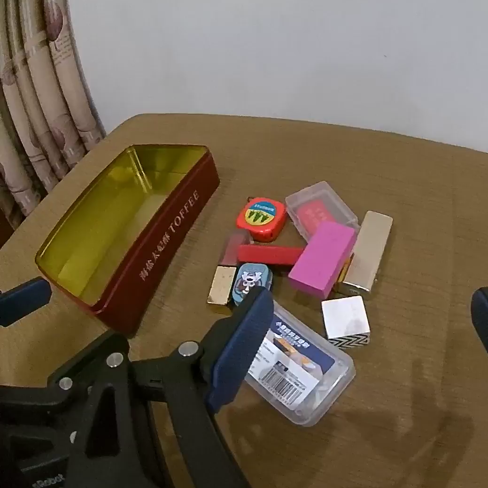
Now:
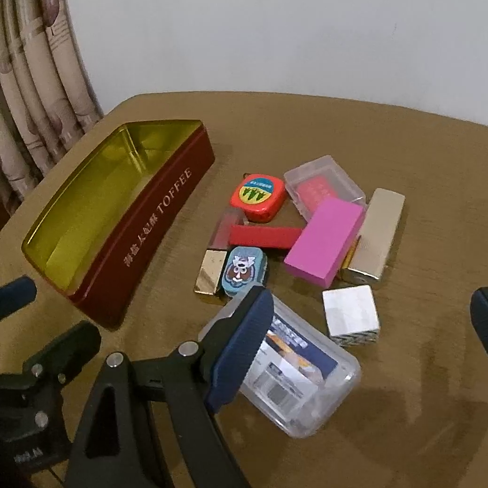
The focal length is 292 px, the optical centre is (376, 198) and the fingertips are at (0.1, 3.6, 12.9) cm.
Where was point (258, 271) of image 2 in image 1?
[264, 284]
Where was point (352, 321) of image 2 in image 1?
[347, 327]
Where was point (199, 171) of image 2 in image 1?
[206, 193]
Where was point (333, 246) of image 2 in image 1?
[330, 262]
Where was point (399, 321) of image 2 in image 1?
[389, 328]
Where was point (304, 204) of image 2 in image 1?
[303, 226]
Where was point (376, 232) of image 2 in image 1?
[367, 251]
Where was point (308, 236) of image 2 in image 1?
[308, 254]
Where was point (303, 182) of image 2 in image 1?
[302, 205]
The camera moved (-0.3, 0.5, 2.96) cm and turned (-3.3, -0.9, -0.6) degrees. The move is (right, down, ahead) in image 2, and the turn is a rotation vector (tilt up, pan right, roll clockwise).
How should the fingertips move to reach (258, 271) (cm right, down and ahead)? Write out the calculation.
Match in image 1: (264, 284)
Lens distortion: large, but it has little effect on this depth
Without the rotation = (264, 284) rotated by (3.3, 0.9, 0.6) degrees = (270, 264)
Shift in x = 270 - 258 = 12 px
Pixels from centre = 270 - 376 = -106 px
Depth = (focal length × move right - pixels from centre × move ahead) / shift = (292 × (-0.3) - (-106) × 2.96) / 12 = (-87.6 - (-313.76)) / 12 = 226.16 / 12 = 18.8 cm
Right of the camera ≈ -8.3 cm
Down from the camera ≈ 5.1 cm
From the fingertips = (right, down, depth) - fingertips = (-8.3, 5.1, 18.8) - (0.1, 3.6, 12.9) = (-8.4, 1.5, 5.9) cm
Between the fingers? no
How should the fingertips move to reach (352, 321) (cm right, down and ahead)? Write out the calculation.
Match in image 1: (347, 327)
Lens distortion: too large to triangulate
Depth ≈ 16.9 cm
Right of the camera ≈ -1.5 cm
Down from the camera ≈ 7.7 cm
From the fingertips = (right, down, depth) - fingertips = (-1.5, 7.7, 16.9) - (0.1, 3.6, 12.9) = (-1.6, 4.1, 4.0) cm
Between the fingers? no
